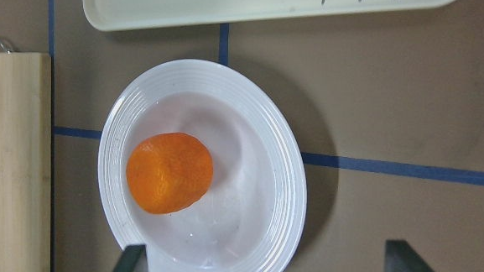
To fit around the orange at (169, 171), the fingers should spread 0.077 meters.
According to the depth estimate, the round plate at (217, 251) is 0.370 meters from the camera.
